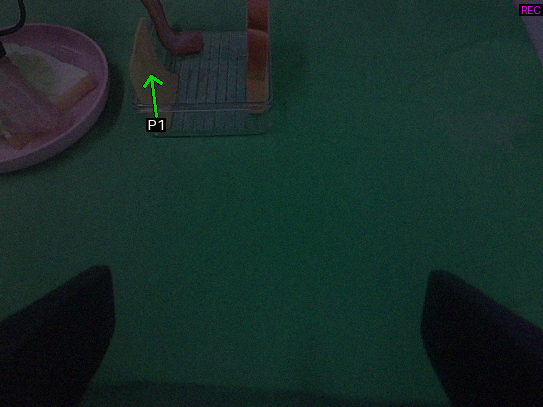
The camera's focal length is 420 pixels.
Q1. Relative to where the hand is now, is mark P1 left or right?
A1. Left.

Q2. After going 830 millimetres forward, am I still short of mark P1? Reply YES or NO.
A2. NO.

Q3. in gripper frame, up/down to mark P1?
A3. 25 millimetres up.

